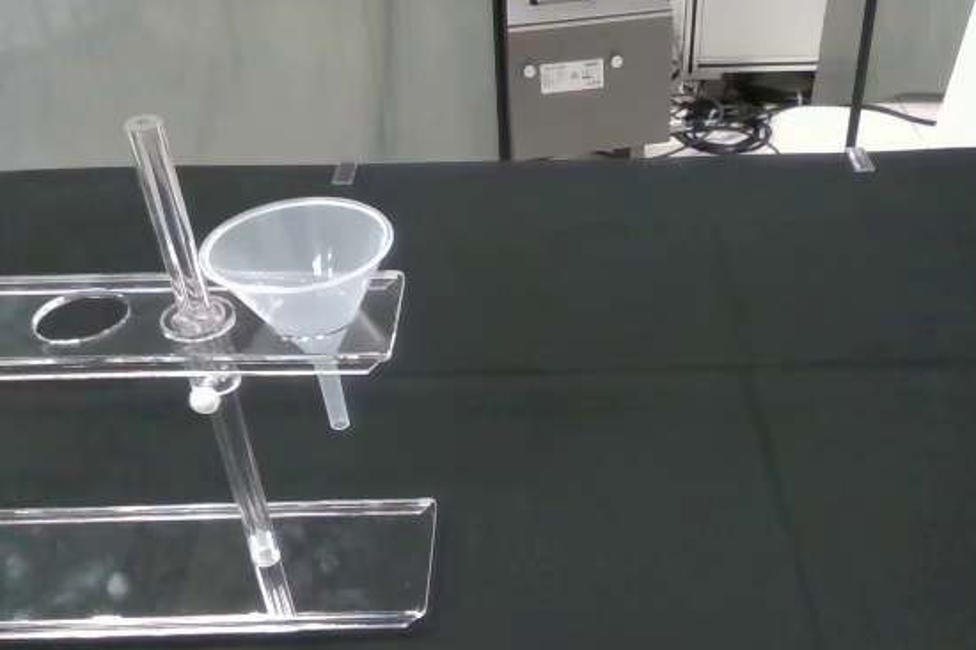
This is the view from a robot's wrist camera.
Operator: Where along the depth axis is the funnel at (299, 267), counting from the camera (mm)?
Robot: 541 millimetres
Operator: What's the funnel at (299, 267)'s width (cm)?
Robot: 7.5 centimetres
